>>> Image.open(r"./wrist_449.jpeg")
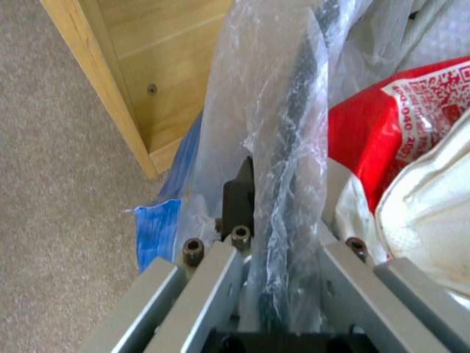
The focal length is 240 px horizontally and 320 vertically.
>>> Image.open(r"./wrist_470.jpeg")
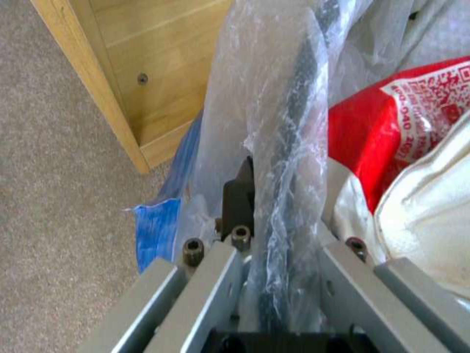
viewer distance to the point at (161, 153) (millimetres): 364
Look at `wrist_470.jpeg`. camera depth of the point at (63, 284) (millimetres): 343
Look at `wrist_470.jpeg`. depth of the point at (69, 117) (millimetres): 383
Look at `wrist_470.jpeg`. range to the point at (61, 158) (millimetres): 370
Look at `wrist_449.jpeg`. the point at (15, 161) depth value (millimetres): 377
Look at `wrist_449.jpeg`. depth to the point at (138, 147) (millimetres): 293
